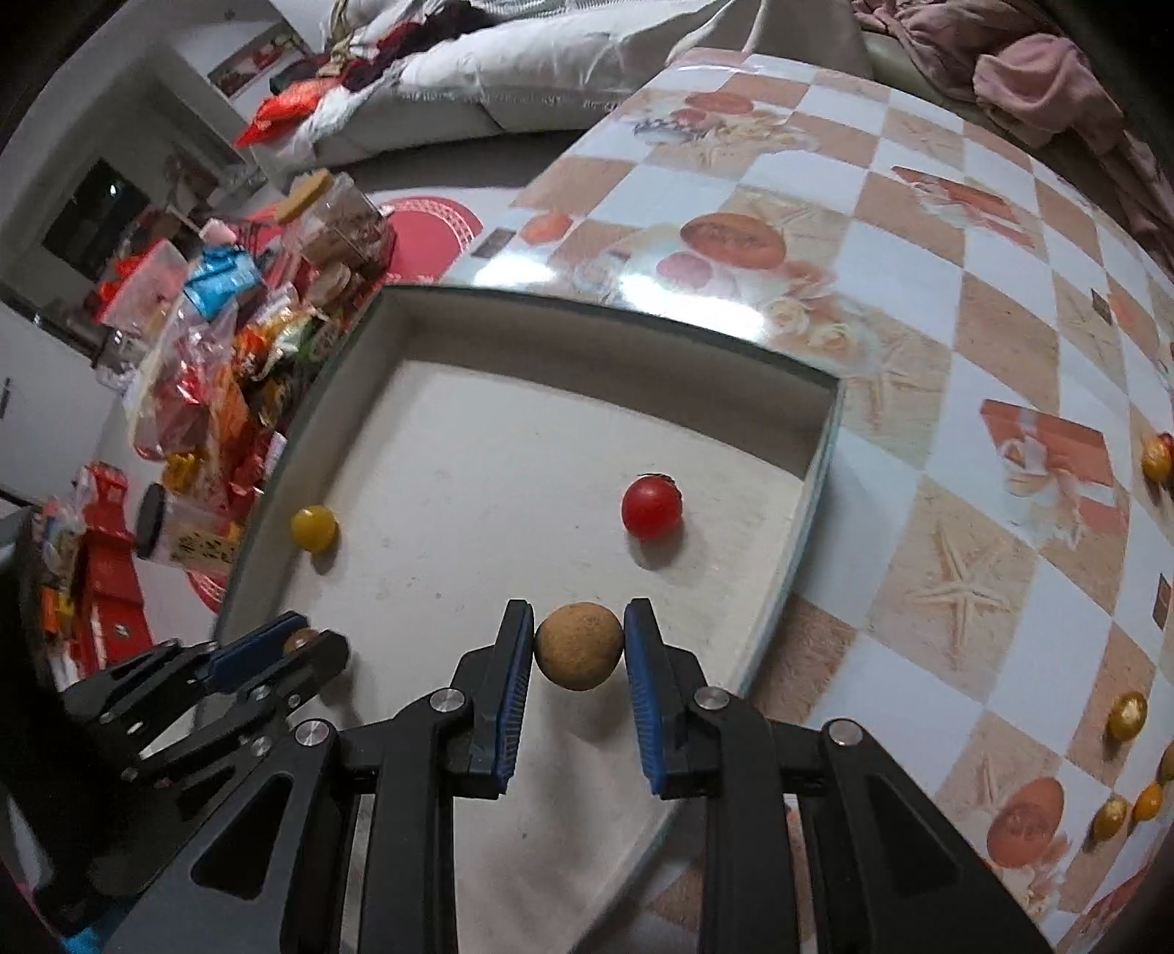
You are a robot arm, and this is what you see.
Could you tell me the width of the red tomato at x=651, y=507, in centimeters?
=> It measures about 2.0 centimeters.
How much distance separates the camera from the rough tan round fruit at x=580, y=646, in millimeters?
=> Somewhere near 118 millimeters.
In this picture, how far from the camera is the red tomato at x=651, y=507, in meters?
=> Roughly 0.140 meters from the viewpoint.
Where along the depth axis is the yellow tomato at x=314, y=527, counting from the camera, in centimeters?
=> I'd say 18.1 centimeters.
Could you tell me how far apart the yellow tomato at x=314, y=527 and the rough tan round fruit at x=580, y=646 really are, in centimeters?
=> It's about 13.9 centimeters.
